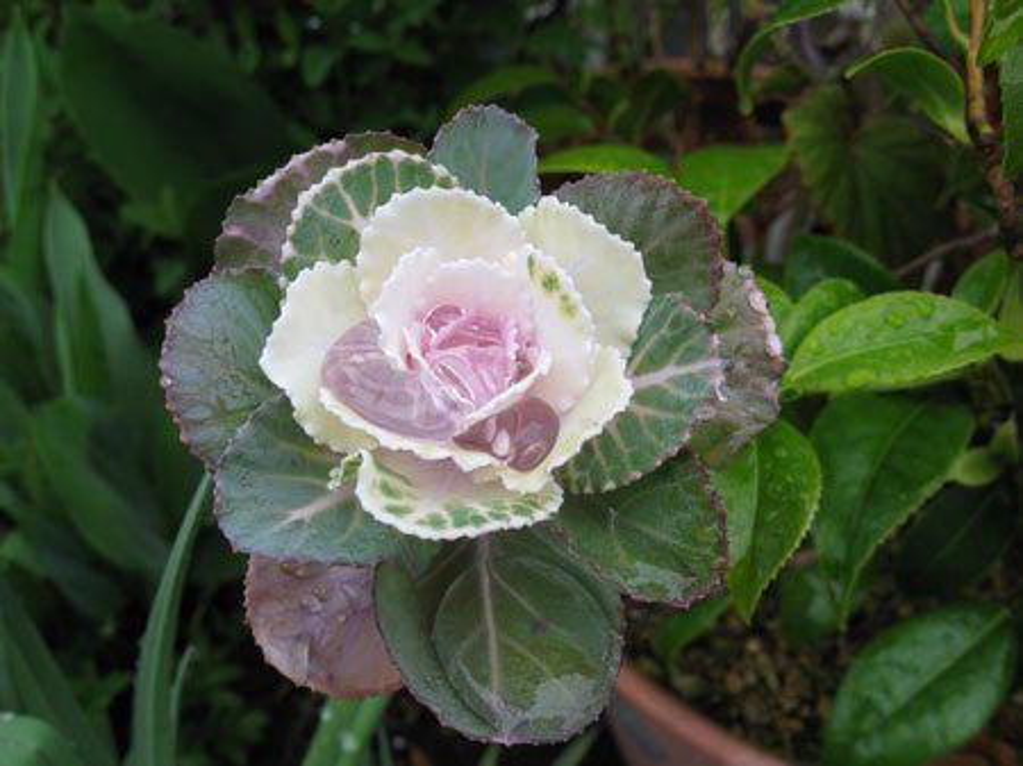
i wonder if the flowering cabbage near x=467, y=417 is wider than 400 mm
Yes or no? -> No
